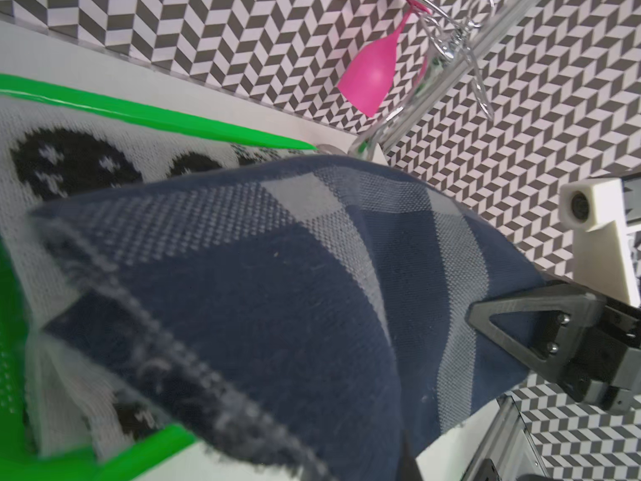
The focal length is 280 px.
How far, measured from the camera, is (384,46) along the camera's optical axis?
49.8 centimetres

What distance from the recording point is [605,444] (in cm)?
53.4

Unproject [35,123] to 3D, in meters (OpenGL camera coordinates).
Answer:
(-0.188, 0.073, -0.206)

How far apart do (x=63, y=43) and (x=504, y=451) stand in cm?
94.7

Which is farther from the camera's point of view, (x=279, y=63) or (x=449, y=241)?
(x=279, y=63)

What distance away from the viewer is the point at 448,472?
437 millimetres

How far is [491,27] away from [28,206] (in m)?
0.821

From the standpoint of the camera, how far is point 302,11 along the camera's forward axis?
1.536 ft

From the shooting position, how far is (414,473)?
6.1cm

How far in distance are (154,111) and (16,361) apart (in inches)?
8.57

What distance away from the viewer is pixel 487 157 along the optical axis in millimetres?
650

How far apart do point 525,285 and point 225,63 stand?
0.537 meters

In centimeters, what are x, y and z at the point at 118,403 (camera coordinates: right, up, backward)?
(-12.4, -9.4, -18.2)

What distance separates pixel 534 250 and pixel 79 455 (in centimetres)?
74.7

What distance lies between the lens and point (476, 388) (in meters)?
0.199

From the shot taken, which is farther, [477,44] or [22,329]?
[477,44]

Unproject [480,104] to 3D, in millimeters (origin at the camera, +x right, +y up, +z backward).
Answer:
(375, 298, -635)

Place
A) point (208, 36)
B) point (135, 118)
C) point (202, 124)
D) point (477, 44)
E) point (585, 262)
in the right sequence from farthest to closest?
1. point (477, 44)
2. point (208, 36)
3. point (202, 124)
4. point (135, 118)
5. point (585, 262)

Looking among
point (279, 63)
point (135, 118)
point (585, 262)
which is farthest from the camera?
point (279, 63)

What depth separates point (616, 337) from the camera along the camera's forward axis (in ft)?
0.541

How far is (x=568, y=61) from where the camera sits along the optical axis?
20.75 inches

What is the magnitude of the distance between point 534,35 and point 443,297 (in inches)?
27.24

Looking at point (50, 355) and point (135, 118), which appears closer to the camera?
point (50, 355)
